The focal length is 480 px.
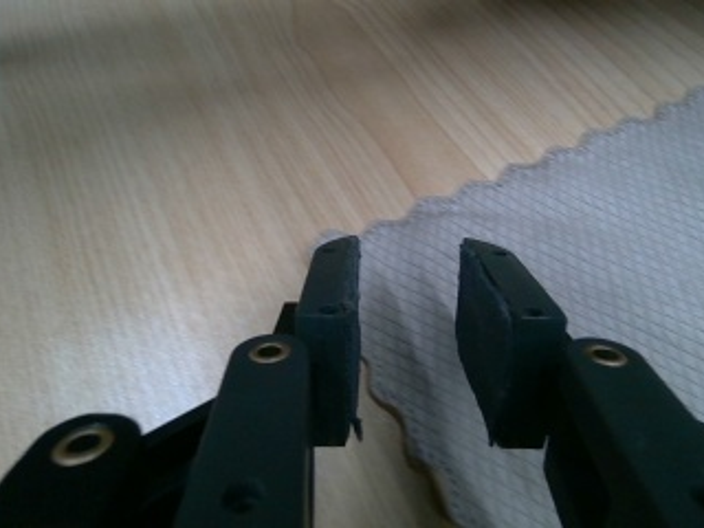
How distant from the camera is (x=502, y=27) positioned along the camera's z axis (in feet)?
0.540

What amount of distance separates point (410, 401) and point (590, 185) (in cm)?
7.9

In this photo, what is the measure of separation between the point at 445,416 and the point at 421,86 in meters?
0.102

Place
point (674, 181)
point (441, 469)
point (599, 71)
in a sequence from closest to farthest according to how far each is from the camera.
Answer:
point (441, 469)
point (674, 181)
point (599, 71)

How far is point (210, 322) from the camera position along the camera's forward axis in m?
0.115

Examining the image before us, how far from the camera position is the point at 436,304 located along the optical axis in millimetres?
115

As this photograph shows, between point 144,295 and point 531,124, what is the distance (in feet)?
0.392

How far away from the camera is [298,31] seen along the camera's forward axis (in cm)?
16.5

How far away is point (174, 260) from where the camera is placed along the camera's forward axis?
0.406 feet

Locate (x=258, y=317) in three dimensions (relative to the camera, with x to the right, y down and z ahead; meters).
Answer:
(-0.022, 0.013, 0.115)

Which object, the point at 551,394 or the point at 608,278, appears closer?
the point at 551,394

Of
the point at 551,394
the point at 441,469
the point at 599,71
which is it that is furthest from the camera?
the point at 599,71

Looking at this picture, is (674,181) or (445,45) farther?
(445,45)

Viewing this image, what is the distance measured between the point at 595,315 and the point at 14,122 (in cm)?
17.5

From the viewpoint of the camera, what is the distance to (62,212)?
132mm

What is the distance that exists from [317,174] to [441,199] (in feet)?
0.115

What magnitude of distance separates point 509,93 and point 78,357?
14.1 cm

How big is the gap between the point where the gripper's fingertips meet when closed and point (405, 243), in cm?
1.8

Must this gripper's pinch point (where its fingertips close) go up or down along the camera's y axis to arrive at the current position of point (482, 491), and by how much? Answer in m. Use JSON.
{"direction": "down", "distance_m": 0.038}

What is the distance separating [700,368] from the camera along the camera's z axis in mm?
106

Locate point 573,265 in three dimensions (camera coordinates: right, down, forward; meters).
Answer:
(0.056, 0.000, 0.119)

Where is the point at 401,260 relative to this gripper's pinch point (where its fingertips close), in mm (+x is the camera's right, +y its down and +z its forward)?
(-1, -9, 9)

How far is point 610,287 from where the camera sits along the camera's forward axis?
11.6 cm

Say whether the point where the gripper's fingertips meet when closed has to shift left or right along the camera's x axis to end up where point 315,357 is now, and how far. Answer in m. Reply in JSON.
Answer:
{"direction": "left", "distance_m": 0.019}

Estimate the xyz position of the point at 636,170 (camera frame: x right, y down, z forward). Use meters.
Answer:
(0.082, -0.027, 0.133)

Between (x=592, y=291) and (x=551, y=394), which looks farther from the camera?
(x=592, y=291)

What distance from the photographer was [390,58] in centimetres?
15.8
